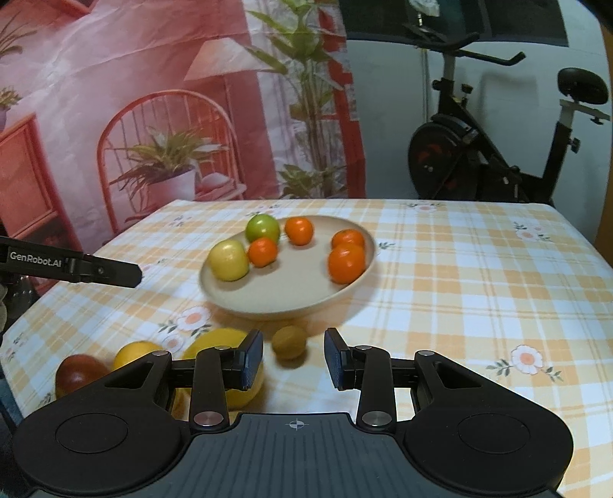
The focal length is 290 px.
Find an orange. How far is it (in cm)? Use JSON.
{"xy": [299, 229], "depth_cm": 35.0}
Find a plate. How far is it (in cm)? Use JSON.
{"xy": [292, 287], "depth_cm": 29.2}
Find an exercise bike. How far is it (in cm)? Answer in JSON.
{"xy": [454, 159], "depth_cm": 104.6}
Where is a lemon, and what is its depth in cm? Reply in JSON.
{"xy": [133, 350], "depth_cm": 17.3}
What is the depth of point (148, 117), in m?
0.61
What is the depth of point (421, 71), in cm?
121.7
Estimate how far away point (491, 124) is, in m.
1.02
